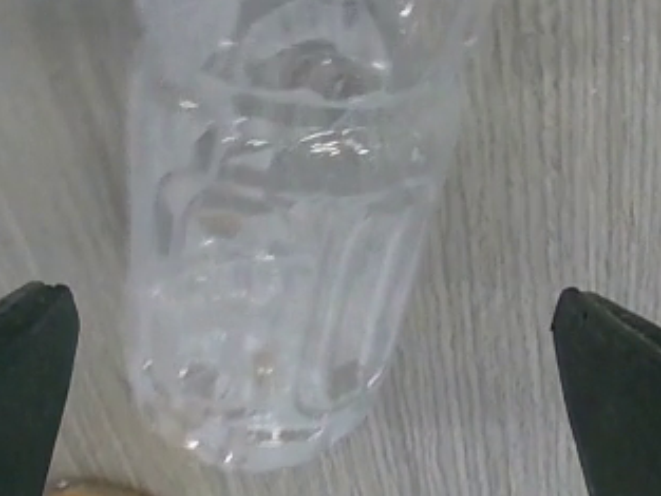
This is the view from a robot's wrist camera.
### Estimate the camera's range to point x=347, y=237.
Roughly 0.214 m.

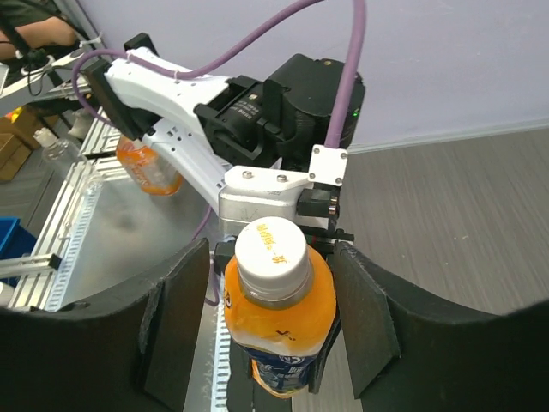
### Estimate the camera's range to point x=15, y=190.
Roughly 2.137 m.

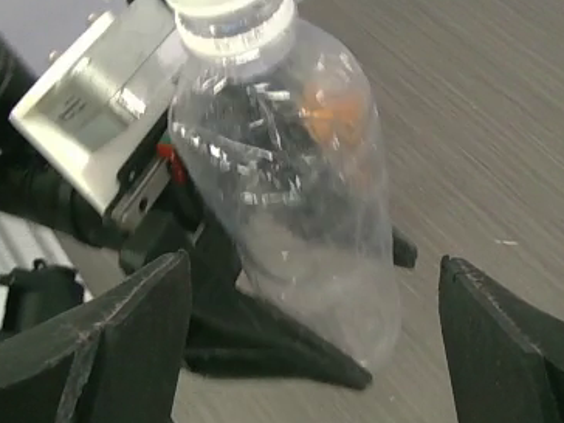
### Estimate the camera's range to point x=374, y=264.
Roughly 0.226 m.

